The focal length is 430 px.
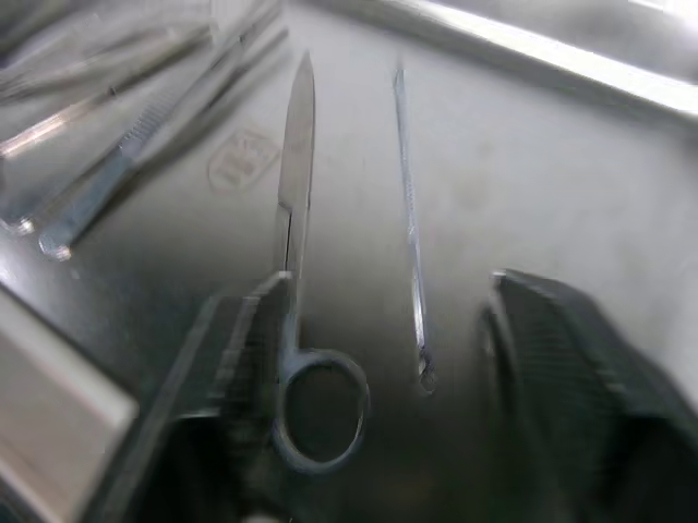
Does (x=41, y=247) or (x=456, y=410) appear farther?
(x=41, y=247)

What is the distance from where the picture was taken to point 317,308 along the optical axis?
0.113 meters

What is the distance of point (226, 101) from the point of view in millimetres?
150

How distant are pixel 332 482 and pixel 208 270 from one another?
6.3 centimetres

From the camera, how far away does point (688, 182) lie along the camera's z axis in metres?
0.121

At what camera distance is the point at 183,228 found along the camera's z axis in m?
0.126

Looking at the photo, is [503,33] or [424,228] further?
[503,33]

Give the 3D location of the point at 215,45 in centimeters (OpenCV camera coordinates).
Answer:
(-5.2, -8.3, 16.6)

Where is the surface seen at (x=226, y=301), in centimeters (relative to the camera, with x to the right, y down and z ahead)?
(-2.1, 0.8, 7.5)

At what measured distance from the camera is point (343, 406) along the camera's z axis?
0.100 m

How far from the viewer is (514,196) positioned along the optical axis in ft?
0.392

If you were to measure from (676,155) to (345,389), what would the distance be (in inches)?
4.63

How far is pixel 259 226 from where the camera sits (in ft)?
0.412

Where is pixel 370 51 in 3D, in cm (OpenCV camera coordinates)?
(0.8, -7.7, 15.9)

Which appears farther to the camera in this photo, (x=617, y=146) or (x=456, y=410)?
(x=617, y=146)

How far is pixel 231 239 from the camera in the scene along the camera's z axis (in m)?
0.124

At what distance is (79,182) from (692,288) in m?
0.183

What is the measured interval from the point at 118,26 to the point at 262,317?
17.1cm

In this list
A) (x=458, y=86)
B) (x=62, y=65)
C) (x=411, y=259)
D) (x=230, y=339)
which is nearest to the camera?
(x=230, y=339)

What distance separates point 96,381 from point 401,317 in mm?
75

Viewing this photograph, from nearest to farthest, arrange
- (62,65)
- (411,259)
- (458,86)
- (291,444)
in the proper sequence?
1. (291,444)
2. (411,259)
3. (458,86)
4. (62,65)

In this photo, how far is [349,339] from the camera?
108mm
